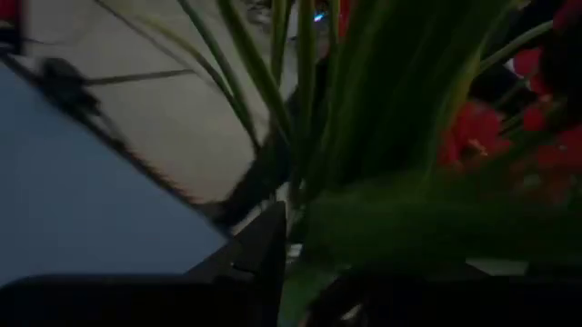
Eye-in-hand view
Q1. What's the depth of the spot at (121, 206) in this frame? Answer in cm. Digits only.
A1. 32.3

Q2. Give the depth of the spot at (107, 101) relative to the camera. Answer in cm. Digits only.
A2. 165.8

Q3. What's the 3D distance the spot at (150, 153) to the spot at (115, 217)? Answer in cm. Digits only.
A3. 132.5

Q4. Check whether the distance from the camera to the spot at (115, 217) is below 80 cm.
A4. yes

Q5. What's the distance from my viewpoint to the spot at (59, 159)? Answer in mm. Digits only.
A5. 328

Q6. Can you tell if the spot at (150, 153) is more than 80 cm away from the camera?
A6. yes

